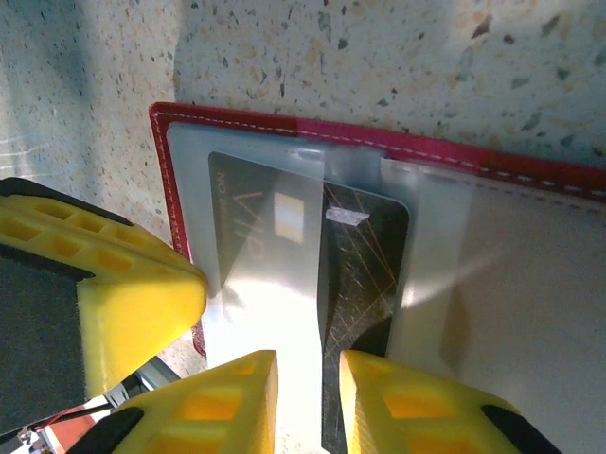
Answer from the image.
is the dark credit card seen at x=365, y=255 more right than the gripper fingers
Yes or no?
yes
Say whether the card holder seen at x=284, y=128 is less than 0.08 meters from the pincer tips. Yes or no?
yes
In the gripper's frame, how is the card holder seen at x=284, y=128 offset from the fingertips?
left 0.006 meters; up 0.056 meters; forward 0.019 meters
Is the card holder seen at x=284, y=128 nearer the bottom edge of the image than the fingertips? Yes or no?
no
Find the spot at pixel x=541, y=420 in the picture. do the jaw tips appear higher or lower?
higher
